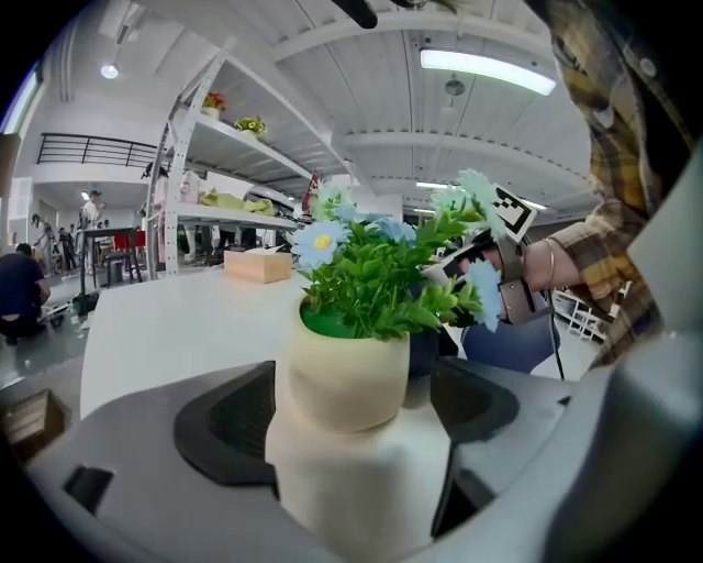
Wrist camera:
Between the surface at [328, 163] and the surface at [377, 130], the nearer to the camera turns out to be the surface at [328, 163].
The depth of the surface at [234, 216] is 0.72 m.
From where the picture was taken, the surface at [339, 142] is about 2.38 m away.
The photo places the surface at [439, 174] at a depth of 3.37 m.
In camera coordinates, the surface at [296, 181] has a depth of 1.35 m.
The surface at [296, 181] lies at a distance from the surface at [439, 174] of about 3.70 m.
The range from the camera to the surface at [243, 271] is 0.47 m.
